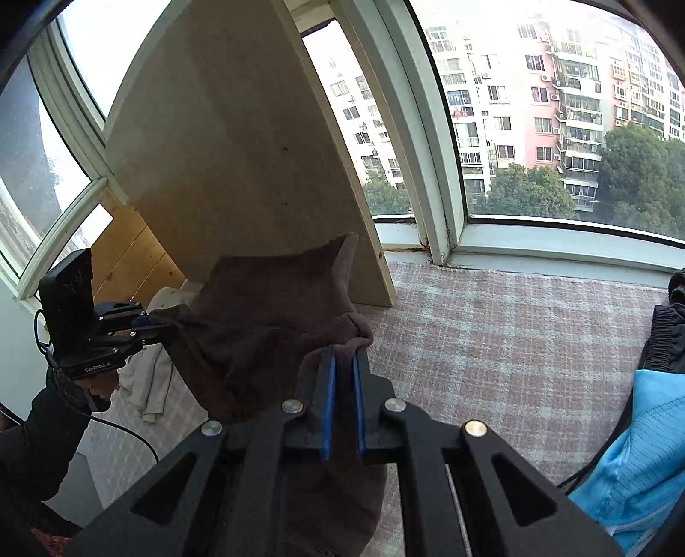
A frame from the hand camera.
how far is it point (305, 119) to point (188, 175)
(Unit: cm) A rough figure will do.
Roughly 20 centimetres in a straight line.
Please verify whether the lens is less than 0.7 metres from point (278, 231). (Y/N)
Y.
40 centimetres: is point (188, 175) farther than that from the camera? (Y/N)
N.
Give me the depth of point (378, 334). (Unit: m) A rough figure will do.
The camera is 0.28 metres from point (378, 334).
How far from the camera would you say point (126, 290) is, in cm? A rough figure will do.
Looks like 49 centimetres.
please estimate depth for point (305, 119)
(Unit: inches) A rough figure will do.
I'd say 7 inches.
